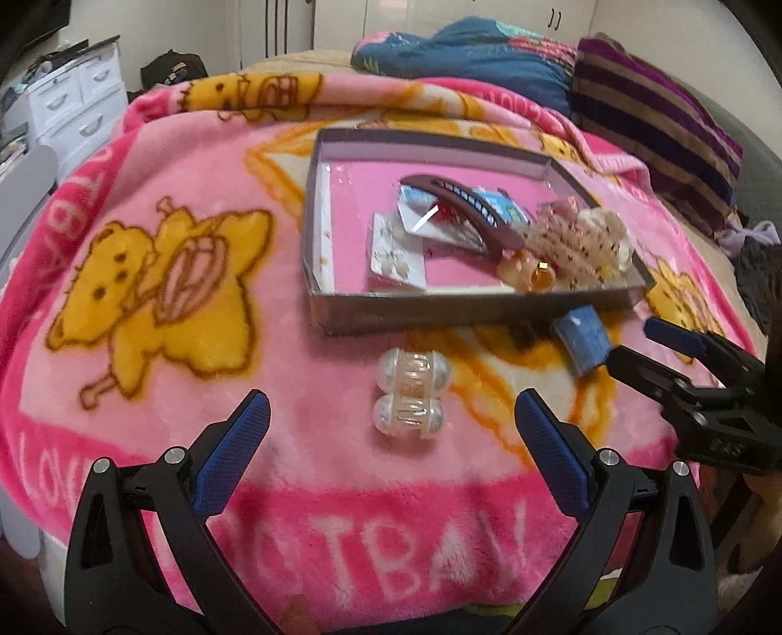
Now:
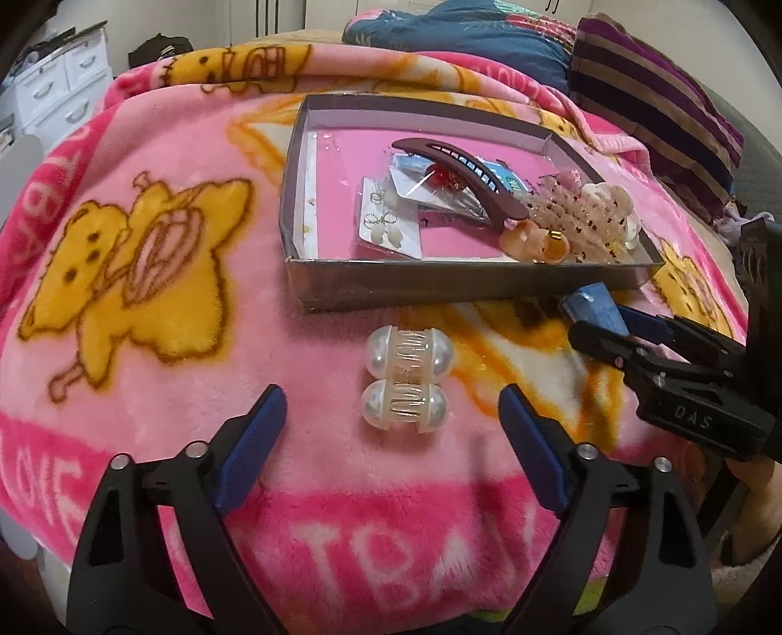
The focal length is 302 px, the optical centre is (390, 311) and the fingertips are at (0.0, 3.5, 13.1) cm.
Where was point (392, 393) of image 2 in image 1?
[398, 405]
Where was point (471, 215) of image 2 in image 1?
[471, 246]
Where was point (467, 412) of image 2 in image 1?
[465, 422]
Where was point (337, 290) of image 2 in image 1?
[353, 318]
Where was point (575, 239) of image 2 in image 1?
[567, 266]
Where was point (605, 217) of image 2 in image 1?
[597, 243]
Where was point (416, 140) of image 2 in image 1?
[422, 177]
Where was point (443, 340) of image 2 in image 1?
[442, 361]
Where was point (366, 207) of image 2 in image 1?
[377, 242]
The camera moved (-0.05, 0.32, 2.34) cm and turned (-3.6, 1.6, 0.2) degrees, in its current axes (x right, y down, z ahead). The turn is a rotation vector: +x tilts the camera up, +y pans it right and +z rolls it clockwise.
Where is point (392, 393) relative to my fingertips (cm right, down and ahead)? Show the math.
In image 1: (398, 405)
Lens distortion: small
Without the rotation = (398, 405) rotated by (3.6, -1.6, -0.2) degrees = (390, 385)
Disparity in y = 385 − 393 = -8 px, too small to triangulate
Depth by eye ≈ 11.0 cm
Right of the camera = (x − centre x) × depth ÷ focal length = (392 − 390) × 11.0 ÷ 302 = 0.1 cm
Down from the camera = (y − centre y) × depth ÷ focal length = (393 − 311) × 11.0 ÷ 302 = 3.0 cm
From the fingertips = (right, down, depth) − fingertips = (0.1, 3.0, 11.0) − (0.0, 3.5, 13.1) = (0.1, -0.5, -2.1) cm
Between the fingers? yes
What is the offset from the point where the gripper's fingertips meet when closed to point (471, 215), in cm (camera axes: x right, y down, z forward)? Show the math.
In image 1: (471, 246)
Lens distortion: too large to triangulate
Depth by eye ≈ 19.6 cm
Right of the camera ≈ 5.6 cm
Down from the camera ≈ -6.6 cm
From the fingertips = (right, down, depth) − fingertips = (5.6, -6.6, 19.6) − (0.0, 3.5, 13.1) = (5.6, -10.1, 6.5) cm
Between the fingers? no
